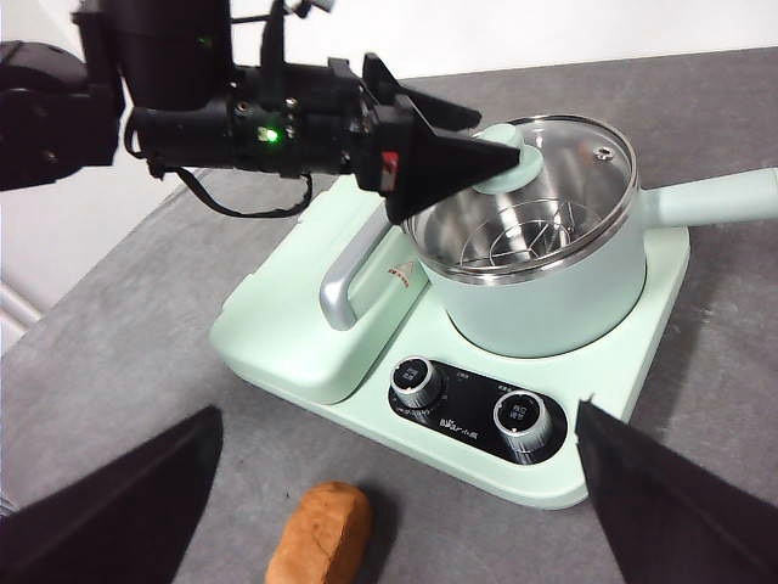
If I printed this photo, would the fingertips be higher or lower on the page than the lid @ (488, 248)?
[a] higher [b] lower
b
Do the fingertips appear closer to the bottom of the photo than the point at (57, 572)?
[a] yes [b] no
b
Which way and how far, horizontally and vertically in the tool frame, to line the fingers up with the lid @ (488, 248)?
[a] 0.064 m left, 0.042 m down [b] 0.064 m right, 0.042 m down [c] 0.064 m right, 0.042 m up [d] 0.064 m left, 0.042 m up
b
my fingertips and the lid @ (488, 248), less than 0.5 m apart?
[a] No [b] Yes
b
